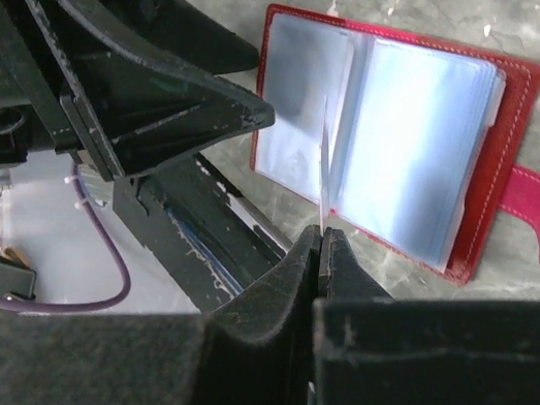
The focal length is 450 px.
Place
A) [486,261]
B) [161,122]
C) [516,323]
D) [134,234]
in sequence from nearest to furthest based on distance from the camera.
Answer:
[516,323] → [486,261] → [161,122] → [134,234]

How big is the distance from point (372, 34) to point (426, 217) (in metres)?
0.093

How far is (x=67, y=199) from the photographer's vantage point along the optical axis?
1.878 feet

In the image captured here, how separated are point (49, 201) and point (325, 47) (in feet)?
1.672

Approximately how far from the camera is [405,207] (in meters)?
0.208

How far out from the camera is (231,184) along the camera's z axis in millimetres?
328

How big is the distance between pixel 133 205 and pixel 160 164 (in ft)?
0.716

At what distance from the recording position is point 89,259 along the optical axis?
22.20 inches

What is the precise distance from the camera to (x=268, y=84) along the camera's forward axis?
0.265 meters

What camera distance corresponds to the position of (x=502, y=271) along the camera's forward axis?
0.188 metres

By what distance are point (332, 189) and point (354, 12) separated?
92 mm

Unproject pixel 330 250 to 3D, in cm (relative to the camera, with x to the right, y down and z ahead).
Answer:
(1.6, 1.2, 11.6)

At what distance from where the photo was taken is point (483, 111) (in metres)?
0.170

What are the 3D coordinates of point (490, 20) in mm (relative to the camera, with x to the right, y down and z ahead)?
(90, -75, 169)

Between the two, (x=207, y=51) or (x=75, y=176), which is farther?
(x=75, y=176)

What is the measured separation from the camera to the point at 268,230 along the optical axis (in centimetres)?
30.6

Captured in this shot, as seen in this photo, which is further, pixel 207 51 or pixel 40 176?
pixel 40 176

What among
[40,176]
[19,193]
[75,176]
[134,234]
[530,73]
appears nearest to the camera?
[530,73]

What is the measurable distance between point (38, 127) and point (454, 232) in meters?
0.349

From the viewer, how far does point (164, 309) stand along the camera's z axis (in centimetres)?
43.7

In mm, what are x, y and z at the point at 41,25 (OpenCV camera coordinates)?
(-80, -64, 171)

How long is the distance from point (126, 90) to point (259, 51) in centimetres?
9.9

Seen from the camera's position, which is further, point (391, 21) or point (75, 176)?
point (75, 176)
